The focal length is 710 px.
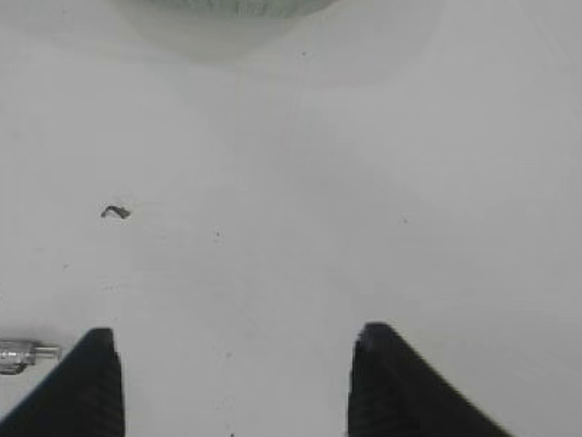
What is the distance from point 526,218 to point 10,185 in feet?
0.812

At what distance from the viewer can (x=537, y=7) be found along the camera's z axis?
1.138ft

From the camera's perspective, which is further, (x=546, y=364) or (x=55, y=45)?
(x=546, y=364)

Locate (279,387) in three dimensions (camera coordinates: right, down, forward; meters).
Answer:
(-0.006, 0.081, 0.344)

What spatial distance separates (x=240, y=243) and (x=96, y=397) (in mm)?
243

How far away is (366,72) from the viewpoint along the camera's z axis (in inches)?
13.46

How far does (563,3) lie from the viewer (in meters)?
0.348

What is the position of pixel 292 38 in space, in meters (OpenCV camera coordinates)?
(0.001, -0.087, 0.338)

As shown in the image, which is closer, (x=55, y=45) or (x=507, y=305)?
(x=55, y=45)

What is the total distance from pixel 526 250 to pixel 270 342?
13.1 cm

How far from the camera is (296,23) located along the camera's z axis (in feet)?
1.108

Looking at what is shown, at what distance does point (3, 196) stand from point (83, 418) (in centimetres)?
26.4

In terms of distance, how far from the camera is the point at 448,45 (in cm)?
34.5

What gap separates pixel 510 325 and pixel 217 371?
0.143 metres

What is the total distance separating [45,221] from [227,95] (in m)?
0.106

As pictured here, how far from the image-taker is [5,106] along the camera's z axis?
1.072 feet

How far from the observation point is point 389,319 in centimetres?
34.8

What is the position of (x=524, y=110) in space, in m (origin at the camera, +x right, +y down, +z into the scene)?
(0.112, -0.052, 0.349)

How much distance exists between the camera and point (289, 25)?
0.337 meters

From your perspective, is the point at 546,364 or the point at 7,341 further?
the point at 546,364

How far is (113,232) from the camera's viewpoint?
334 mm
